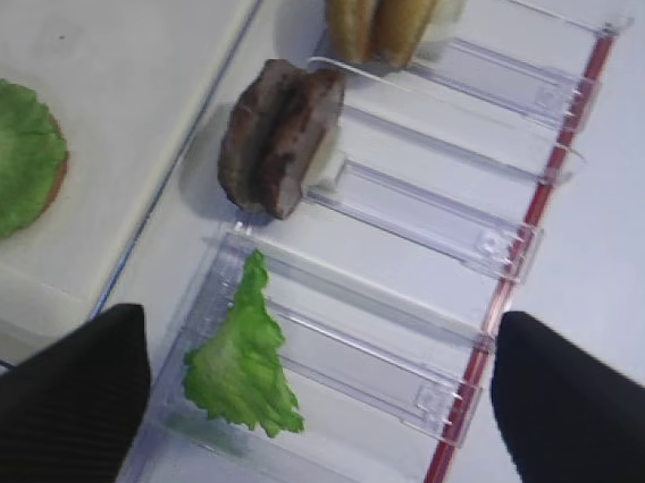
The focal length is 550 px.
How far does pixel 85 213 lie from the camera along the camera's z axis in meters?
0.370

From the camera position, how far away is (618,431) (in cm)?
7.7

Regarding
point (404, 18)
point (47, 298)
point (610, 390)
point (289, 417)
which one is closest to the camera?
point (610, 390)

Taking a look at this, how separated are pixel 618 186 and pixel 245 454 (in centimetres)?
29.1

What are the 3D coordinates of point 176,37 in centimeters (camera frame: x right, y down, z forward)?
(-10.2, -14.3, 38.6)

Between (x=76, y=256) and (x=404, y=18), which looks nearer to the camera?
(x=404, y=18)

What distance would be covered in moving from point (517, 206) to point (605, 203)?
0.057m

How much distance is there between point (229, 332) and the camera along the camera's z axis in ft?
0.937

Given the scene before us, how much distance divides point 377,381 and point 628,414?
277mm

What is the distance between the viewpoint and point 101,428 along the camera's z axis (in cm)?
10.0

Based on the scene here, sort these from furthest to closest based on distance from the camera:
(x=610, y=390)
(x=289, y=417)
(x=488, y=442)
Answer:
(x=488, y=442) → (x=289, y=417) → (x=610, y=390)

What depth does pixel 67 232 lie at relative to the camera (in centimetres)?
36.8

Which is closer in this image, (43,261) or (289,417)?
(289,417)

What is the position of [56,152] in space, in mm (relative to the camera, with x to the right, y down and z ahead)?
(-172, -58, 361)

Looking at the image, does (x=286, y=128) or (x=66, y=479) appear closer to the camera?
(x=66, y=479)

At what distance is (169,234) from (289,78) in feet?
0.463

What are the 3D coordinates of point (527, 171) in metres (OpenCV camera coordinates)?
(0.135, -0.046, 0.364)

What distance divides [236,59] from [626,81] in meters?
0.266

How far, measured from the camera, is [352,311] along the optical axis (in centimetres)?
35.5

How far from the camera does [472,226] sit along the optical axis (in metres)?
0.360

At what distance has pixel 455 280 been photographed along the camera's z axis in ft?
1.166

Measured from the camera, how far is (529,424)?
0.345 ft

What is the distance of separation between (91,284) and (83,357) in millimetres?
292
